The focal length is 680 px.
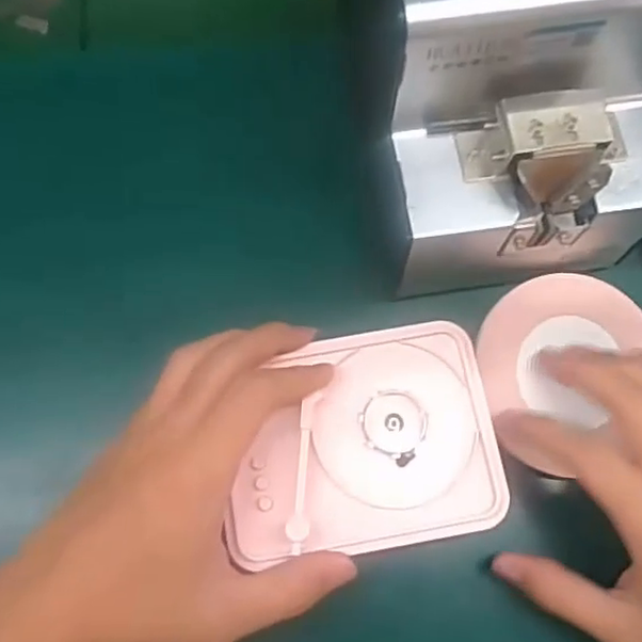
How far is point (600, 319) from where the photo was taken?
35.1 cm

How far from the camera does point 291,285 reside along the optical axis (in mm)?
754

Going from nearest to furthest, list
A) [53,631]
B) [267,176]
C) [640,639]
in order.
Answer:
[53,631] → [640,639] → [267,176]

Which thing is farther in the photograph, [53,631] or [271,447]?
[271,447]

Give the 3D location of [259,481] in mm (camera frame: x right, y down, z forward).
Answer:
(-27, 72, 303)

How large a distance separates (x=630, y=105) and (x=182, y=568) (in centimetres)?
28.3

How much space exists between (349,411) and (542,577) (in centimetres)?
11.5

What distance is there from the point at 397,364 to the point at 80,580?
0.163 meters

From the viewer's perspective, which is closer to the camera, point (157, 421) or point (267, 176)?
point (157, 421)

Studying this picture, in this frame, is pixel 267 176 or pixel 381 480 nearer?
pixel 381 480

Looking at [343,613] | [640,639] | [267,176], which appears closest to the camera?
[640,639]

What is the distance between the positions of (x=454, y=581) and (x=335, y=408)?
4.23 inches

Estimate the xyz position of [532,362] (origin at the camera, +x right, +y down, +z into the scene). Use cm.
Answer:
(10.5, 2.0, 33.7)

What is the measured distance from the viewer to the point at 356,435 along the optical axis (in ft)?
1.016

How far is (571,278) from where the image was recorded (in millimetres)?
348

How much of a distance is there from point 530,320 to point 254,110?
44.8 centimetres

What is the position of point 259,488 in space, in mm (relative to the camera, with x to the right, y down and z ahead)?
(-27, 75, 302)

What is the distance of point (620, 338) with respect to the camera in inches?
13.83

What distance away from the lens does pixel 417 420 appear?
0.310 meters

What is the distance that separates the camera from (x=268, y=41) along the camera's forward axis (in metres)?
0.685

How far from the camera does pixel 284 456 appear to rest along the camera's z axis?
30.4cm

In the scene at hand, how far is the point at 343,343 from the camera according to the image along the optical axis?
12.59 inches

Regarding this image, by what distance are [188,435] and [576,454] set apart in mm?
168
